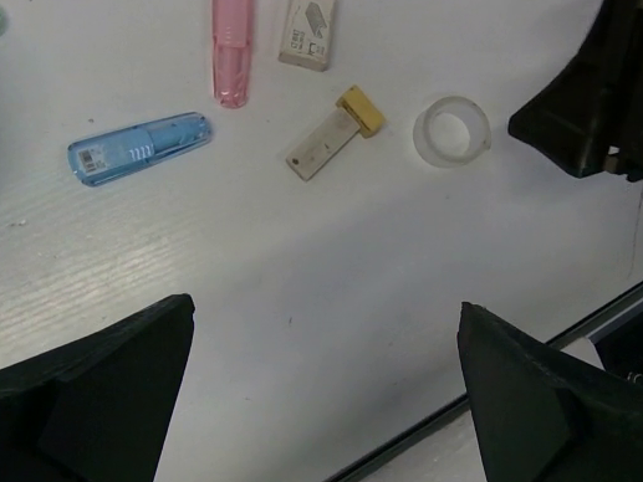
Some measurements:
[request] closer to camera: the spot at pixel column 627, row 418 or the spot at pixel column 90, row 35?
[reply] The spot at pixel column 627, row 418.
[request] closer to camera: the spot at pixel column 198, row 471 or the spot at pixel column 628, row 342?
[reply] The spot at pixel column 198, row 471.
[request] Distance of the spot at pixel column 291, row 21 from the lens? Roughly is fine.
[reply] 13 inches.
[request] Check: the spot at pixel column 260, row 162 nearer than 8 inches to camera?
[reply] Nope.
